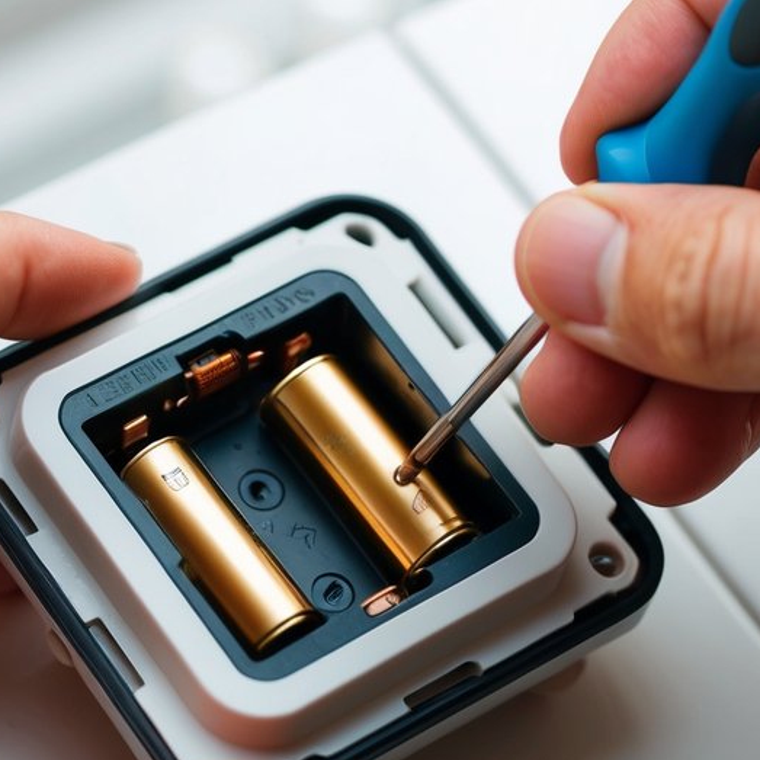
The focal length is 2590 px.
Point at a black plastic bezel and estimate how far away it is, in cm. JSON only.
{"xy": [93, 650], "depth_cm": 41.7}
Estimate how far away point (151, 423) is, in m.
0.45
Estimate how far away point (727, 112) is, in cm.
41.2
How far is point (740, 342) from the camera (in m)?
0.39
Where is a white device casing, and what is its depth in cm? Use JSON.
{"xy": [374, 657], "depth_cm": 41.3}
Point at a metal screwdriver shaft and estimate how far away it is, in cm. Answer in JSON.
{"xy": [473, 398], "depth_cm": 42.8}
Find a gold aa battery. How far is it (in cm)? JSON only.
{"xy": [365, 464], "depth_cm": 43.6}
